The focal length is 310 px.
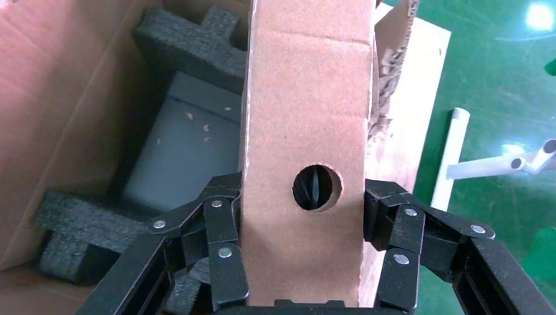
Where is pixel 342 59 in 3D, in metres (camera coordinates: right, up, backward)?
(0.026, 0.040, -0.126)

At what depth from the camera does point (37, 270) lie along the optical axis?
341 millimetres

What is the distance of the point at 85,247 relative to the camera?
336mm

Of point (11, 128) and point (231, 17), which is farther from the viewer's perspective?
point (231, 17)

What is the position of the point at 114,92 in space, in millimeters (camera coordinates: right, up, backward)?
(-214, 84, -404)

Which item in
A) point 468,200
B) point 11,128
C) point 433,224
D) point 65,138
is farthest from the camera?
point 468,200

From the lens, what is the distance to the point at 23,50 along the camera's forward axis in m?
0.25

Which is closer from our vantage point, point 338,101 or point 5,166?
point 338,101

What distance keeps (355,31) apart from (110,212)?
0.33 meters

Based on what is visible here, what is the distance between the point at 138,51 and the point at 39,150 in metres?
0.19

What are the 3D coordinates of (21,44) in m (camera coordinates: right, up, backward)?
(-0.205, 0.090, -0.246)

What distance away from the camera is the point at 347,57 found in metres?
0.13

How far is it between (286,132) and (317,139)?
0.042 ft

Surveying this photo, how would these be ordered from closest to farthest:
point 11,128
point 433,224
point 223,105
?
point 433,224, point 11,128, point 223,105

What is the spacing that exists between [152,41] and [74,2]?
0.358 ft

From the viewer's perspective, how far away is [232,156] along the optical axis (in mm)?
461

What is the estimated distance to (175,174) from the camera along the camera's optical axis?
44.9cm

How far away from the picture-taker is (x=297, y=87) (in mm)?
124

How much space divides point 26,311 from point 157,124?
26.2cm

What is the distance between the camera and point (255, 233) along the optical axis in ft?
0.41

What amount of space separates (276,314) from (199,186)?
1.309 feet

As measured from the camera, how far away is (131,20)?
1.247ft

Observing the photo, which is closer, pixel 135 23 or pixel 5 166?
pixel 5 166
